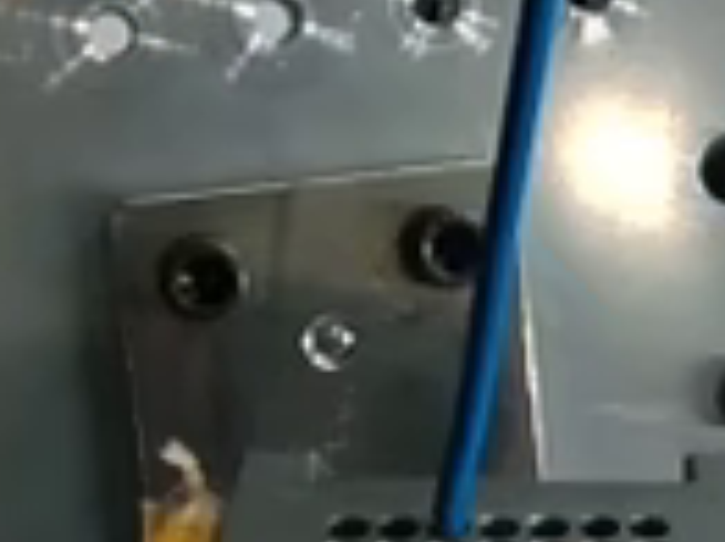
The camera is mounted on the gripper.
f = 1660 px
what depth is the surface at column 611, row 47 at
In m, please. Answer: around 0.213 meters
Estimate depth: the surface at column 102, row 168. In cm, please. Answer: around 20.5 centimeters
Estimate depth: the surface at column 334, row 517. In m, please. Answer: around 0.124 meters
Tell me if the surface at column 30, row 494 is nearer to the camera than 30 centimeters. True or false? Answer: true
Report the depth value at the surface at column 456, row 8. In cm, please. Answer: around 20.9 centimeters
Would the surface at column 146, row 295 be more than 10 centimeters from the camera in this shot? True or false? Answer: true
